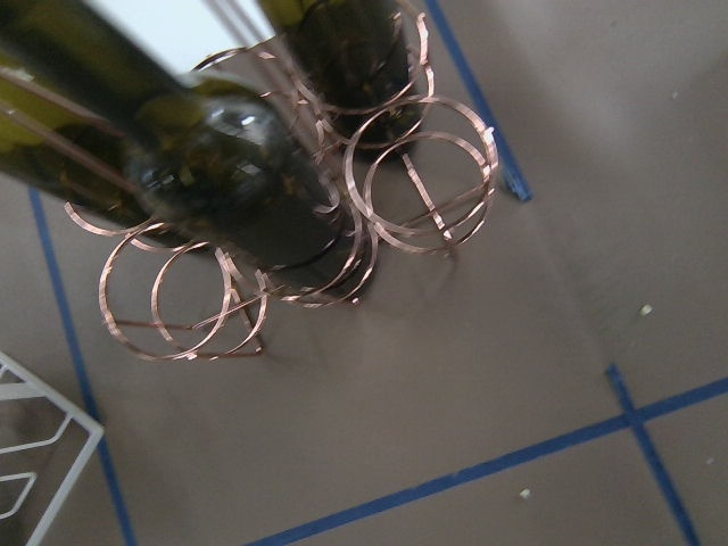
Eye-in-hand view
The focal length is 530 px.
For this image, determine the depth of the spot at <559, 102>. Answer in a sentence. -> It's 41.1 cm away.
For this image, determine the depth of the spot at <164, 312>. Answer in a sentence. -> It's 44.7 cm away.
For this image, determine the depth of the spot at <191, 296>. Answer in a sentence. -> It's 44.3 cm away.
